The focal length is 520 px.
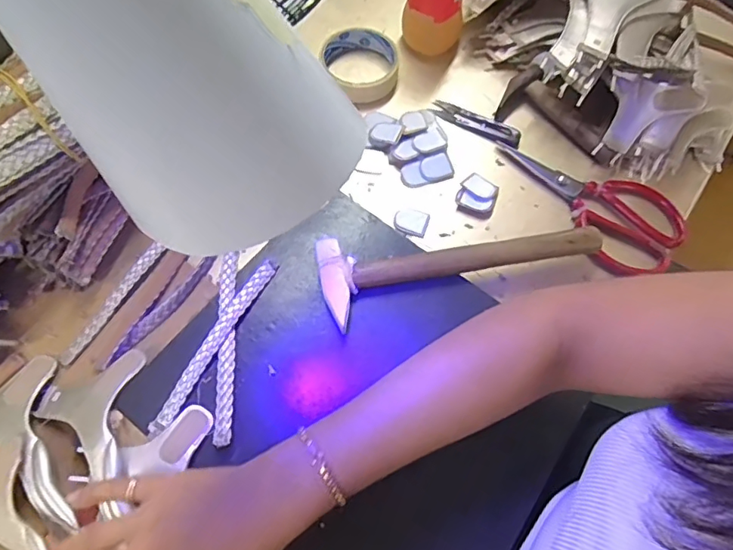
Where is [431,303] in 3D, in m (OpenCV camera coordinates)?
(0.056, 0.025, 0.456)

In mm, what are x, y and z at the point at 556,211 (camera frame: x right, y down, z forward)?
(188, -63, 518)

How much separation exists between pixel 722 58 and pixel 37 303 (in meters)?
0.758

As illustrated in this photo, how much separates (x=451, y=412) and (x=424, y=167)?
0.274 metres

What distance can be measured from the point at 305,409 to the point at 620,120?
407 mm

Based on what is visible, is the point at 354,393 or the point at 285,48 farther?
the point at 354,393

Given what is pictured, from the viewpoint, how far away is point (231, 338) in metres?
0.433

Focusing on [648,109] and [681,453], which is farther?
[648,109]

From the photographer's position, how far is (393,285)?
1.504 ft

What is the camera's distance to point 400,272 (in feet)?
1.468

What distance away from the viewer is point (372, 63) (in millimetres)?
593

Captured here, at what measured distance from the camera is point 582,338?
313mm

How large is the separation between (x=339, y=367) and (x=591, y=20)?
40.5 centimetres

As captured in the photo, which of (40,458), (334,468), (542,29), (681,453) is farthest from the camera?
(542,29)

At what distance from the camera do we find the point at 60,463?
408mm

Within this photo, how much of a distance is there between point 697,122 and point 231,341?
501 millimetres

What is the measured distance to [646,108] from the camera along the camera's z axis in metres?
0.503

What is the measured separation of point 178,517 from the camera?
12.44 inches

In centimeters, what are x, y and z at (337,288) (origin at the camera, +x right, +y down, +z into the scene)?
(-2.4, 1.1, 43.8)

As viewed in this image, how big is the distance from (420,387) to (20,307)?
1.201 feet

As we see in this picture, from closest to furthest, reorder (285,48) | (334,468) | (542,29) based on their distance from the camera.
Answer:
(285,48) < (334,468) < (542,29)

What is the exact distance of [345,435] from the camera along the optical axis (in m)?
0.328

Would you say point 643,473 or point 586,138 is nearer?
point 643,473
